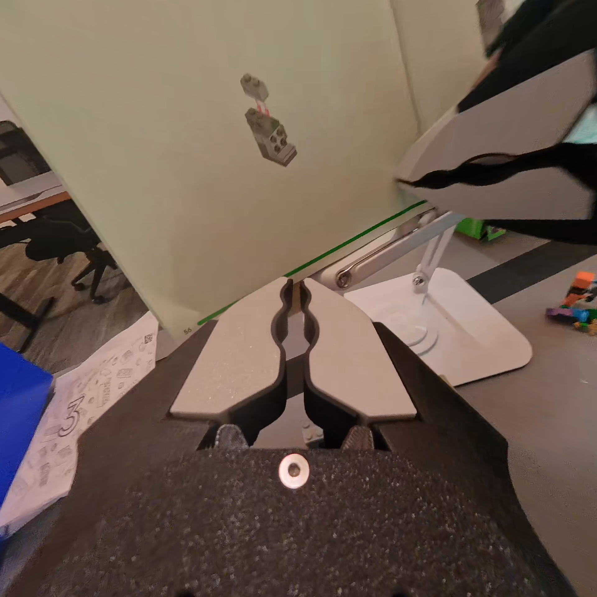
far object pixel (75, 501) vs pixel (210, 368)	Pixel (210, 368).
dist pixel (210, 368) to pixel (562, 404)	31.5 centimetres.
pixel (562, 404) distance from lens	22.7 centimetres.
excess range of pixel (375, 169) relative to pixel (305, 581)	11.6 centimetres.
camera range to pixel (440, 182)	14.1 centimetres.
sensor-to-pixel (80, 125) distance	10.3 centimetres.
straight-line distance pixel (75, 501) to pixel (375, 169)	18.1 centimetres.
